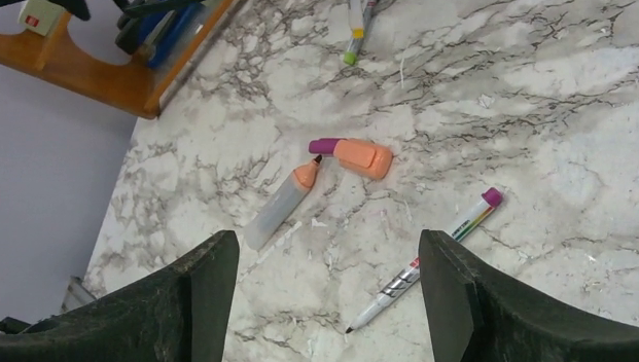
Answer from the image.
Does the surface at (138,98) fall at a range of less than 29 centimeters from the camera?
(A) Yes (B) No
(B) No
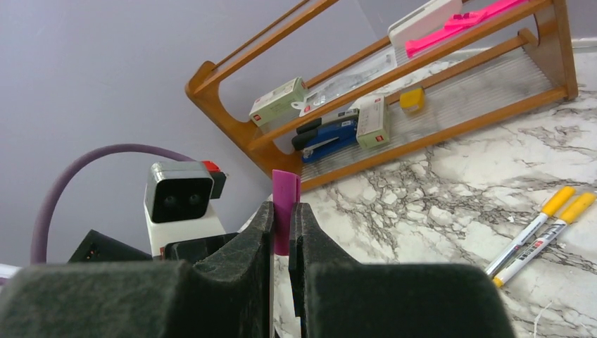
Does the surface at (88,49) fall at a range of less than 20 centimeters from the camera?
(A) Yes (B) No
(B) No
